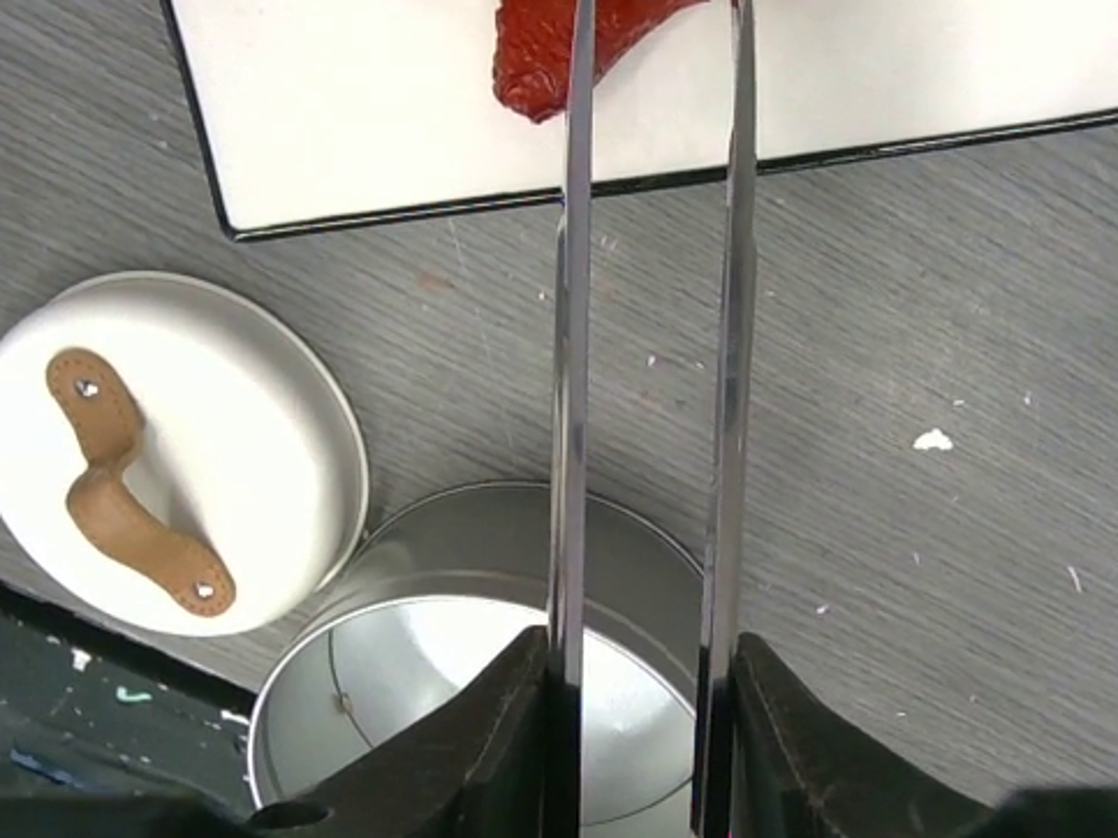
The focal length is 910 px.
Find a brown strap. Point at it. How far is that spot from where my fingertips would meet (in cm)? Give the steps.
Where the fingertips would meet: pixel (641, 649), depth ≈ 14.9 cm
Brown strap: pixel (89, 390), depth ≈ 24.1 cm
Forward = object depth − fingertip depth = 24.1 − 14.9 = 9.2 cm
Right of the fingertips ≈ -14.9 cm
Down from the fingertips ≈ -5.8 cm
Total distance = √(forward² + right² + down²) = √(9.2² + (-14.9)² + (-5.8)²) = 18.4 cm
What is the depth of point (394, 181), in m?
0.216
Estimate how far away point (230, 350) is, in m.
0.240
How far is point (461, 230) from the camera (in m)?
0.240
